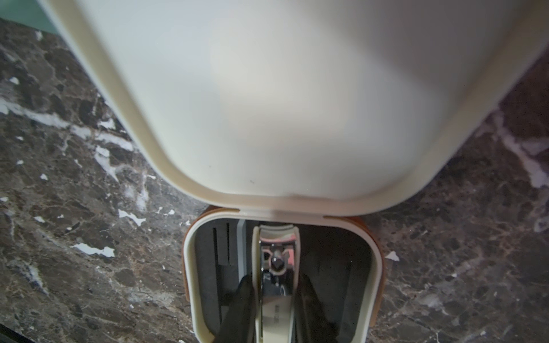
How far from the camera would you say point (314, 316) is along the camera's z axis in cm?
6.5

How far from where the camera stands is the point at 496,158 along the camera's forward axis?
3.78 inches

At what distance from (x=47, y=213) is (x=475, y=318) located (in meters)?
0.295

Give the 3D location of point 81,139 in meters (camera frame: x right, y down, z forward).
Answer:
(-0.114, -0.021, 0.115)

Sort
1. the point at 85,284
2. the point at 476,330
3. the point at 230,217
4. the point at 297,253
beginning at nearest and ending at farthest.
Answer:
1. the point at 297,253
2. the point at 230,217
3. the point at 476,330
4. the point at 85,284

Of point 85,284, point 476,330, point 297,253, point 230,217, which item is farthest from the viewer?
point 85,284

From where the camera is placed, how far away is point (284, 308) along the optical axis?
0.070m

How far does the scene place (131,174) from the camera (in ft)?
0.389

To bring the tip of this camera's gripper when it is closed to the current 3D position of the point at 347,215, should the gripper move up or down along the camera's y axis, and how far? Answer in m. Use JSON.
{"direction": "up", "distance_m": 0.033}

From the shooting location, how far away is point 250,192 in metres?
0.094

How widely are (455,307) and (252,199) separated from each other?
148 mm

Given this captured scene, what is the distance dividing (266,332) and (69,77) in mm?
152

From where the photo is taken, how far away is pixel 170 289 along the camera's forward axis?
143 mm

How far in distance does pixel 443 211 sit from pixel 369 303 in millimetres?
63

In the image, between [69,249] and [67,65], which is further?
[69,249]

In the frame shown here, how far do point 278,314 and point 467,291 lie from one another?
0.431 feet

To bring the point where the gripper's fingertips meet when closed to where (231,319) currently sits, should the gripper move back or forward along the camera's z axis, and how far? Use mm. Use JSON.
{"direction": "back", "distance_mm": 33}

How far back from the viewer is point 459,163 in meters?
0.098

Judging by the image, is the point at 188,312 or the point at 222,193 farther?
the point at 188,312

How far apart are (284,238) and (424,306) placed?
0.121 metres

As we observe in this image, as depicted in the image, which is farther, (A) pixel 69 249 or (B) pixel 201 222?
(A) pixel 69 249

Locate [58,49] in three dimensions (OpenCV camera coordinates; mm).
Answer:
(-112, -62, 101)

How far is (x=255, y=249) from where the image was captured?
0.078 meters

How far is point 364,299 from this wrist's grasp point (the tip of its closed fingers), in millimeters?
55

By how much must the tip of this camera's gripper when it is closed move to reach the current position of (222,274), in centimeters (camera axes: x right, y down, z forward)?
(-3.0, 0.4, 2.0)

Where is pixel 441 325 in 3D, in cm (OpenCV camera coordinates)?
(11.4, 9.4, 12.9)

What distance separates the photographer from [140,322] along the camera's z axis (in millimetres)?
157
